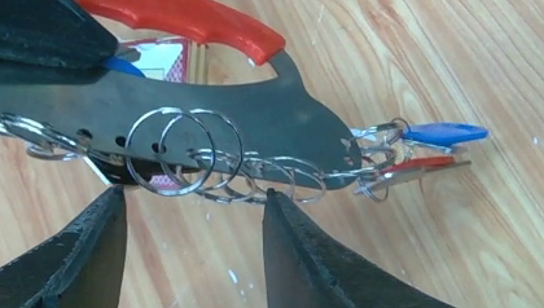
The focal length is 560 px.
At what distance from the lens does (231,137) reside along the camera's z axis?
0.155 metres

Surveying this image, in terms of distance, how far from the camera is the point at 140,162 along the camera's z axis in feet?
0.477

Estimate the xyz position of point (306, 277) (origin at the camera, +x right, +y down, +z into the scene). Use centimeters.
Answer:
(0.5, 2.1, 9.5)

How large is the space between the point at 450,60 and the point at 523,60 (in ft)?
0.099

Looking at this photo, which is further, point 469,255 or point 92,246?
point 469,255

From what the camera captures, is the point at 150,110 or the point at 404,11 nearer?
the point at 150,110

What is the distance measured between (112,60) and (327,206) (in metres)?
0.167

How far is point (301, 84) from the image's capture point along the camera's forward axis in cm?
19.7

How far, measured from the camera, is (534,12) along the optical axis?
0.251 meters

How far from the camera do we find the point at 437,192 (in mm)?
271

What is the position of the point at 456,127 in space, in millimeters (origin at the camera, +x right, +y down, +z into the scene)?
(80, -12, 257)

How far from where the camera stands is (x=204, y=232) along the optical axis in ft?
1.119

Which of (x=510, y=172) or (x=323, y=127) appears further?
(x=510, y=172)

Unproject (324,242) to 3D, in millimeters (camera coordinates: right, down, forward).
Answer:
(10, 17, 111)

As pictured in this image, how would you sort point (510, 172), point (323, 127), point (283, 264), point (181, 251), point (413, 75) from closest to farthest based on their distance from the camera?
1. point (283, 264)
2. point (323, 127)
3. point (510, 172)
4. point (413, 75)
5. point (181, 251)

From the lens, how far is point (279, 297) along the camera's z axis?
0.124m

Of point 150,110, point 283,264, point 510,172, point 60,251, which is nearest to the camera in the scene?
point 60,251

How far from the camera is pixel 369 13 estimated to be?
28.8 centimetres

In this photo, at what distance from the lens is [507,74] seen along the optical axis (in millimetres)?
257

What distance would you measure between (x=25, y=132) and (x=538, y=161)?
8.20 inches

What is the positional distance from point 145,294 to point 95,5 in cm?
23.8

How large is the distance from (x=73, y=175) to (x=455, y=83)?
274 mm

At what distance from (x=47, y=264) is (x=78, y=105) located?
6.4 centimetres
